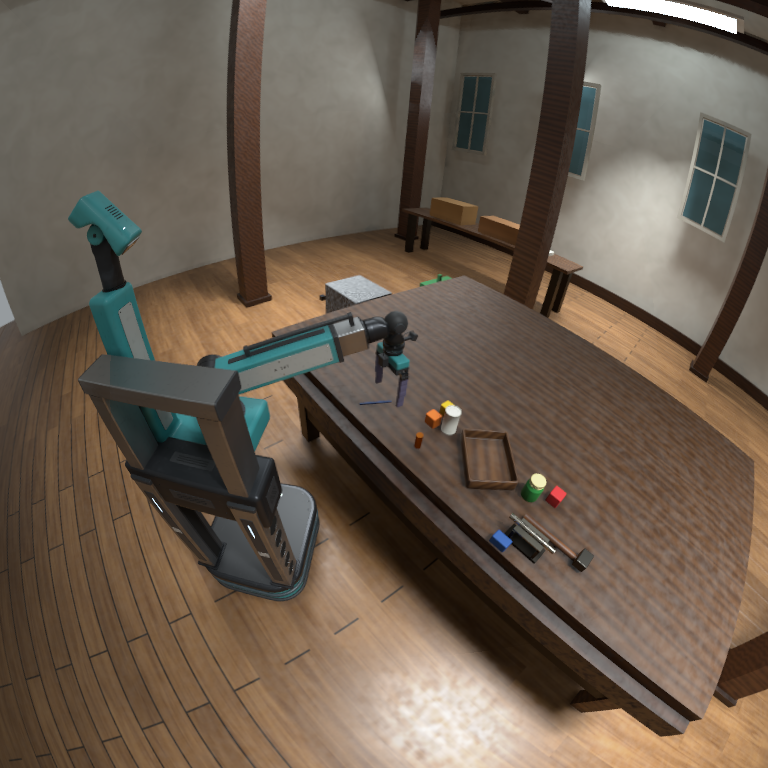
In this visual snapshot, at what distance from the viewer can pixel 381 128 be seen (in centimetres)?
504.8

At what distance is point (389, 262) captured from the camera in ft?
16.072

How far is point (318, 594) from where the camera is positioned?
1.460 metres

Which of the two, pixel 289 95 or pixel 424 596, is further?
pixel 289 95

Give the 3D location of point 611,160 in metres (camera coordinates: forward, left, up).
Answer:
(3.872, -3.588, 3.524)

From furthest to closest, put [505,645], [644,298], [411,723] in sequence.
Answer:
[644,298]
[505,645]
[411,723]

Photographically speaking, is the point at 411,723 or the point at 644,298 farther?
the point at 644,298

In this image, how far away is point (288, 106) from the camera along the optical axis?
12.785 feet

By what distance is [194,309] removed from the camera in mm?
3518

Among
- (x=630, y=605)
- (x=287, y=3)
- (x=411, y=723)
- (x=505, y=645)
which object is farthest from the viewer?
(x=287, y=3)

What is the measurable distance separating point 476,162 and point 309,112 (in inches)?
135.09

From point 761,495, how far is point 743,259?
105.40 inches

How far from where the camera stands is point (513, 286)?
322.5cm

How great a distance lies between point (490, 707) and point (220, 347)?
10.836 feet

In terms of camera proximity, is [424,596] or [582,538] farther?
[424,596]

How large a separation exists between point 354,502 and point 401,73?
6775 mm

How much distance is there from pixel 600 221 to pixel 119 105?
23.612ft

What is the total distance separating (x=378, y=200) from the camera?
19.608ft

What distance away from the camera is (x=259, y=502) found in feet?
2.676

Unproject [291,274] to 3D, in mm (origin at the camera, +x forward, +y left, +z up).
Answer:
(4349, 1223, 1448)

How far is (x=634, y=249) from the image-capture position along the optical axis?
4.253m

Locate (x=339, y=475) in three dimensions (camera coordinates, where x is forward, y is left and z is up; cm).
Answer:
(203.6, 26.8, -55.0)

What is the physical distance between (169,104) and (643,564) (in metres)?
5.950
